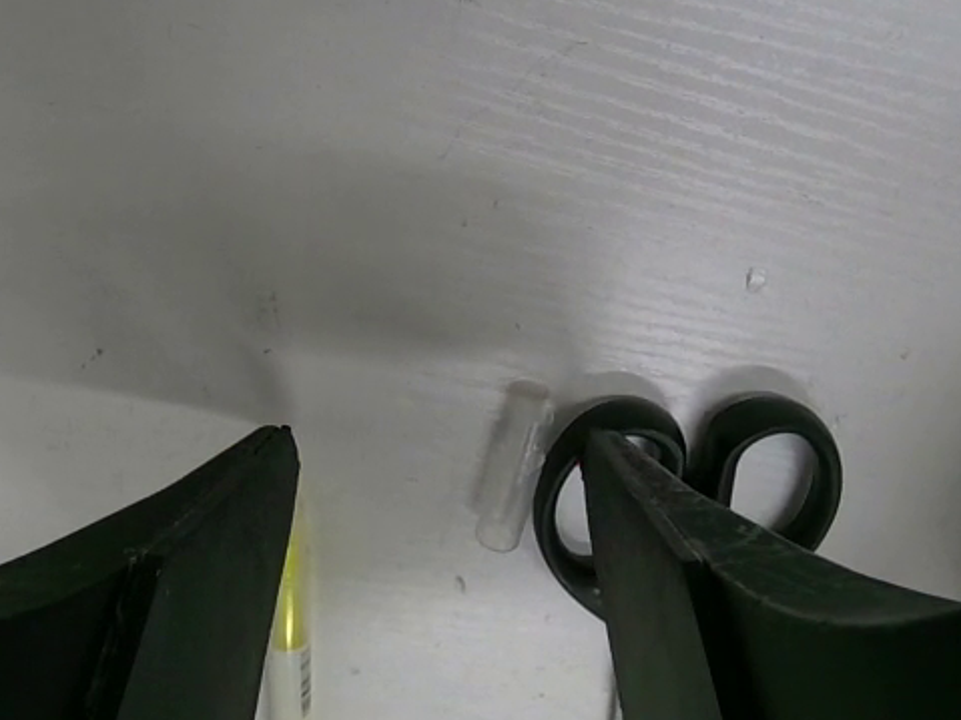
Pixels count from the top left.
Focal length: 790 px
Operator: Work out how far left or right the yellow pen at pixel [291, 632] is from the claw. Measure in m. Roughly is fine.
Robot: left 0.04
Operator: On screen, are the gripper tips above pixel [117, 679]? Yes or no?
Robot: Yes.
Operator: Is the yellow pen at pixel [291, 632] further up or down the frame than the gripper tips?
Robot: Down.
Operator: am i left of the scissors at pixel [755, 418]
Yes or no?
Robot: Yes.
